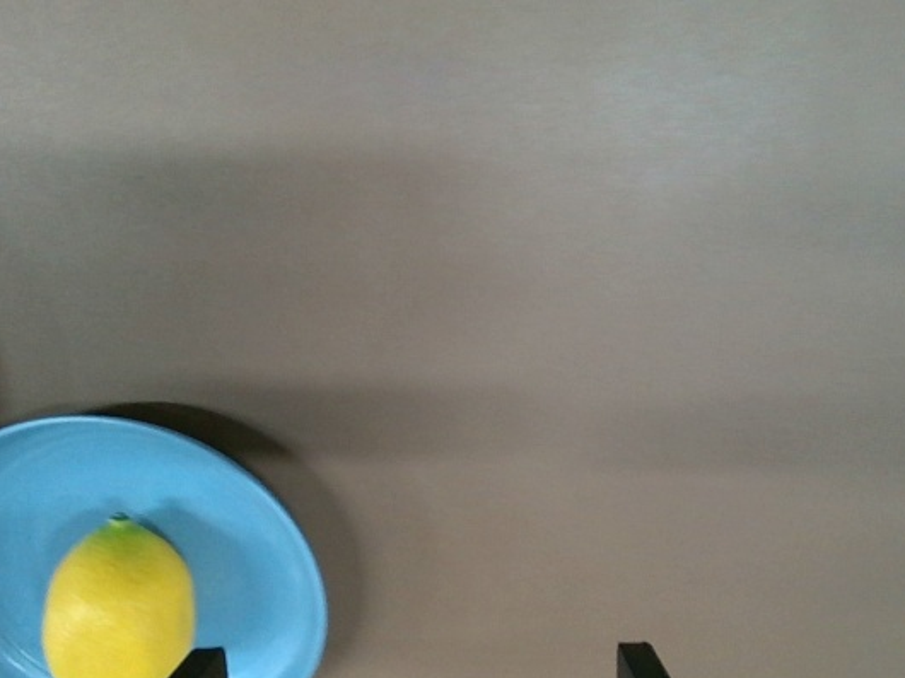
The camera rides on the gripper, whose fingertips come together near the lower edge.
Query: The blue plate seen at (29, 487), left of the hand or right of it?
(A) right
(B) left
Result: B
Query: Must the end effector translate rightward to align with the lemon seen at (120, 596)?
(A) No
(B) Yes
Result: A
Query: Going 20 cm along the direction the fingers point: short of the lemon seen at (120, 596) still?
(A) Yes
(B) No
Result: B
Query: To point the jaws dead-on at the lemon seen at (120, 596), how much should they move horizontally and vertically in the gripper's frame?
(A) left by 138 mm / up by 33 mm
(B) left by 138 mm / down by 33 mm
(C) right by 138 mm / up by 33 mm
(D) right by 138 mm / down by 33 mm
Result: B
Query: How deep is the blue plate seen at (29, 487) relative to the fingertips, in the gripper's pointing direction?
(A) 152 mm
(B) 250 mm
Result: A
